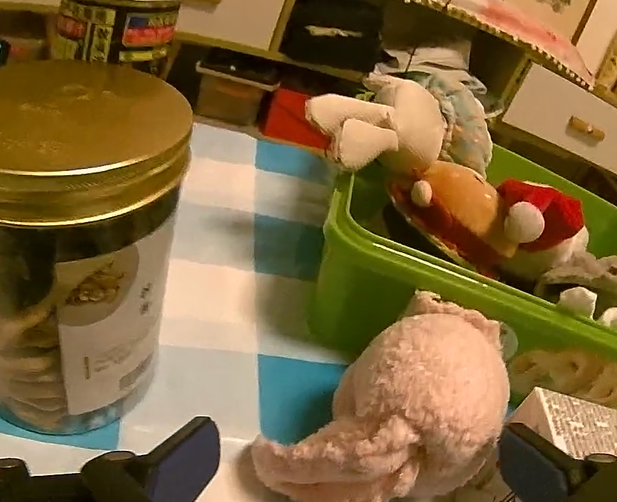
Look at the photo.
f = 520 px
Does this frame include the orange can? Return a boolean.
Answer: false
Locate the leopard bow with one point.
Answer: not in view
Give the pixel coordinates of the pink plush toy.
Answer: (419, 405)
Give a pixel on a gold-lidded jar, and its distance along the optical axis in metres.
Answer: (61, 258), 0.13 m
